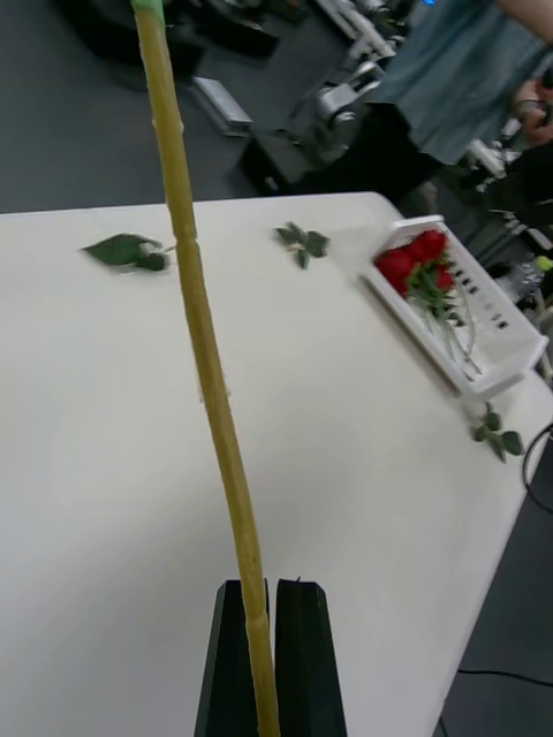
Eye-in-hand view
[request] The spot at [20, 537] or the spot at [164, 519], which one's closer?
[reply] the spot at [20, 537]
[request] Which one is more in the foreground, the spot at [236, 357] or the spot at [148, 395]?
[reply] the spot at [148, 395]
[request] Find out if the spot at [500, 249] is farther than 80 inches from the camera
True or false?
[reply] true
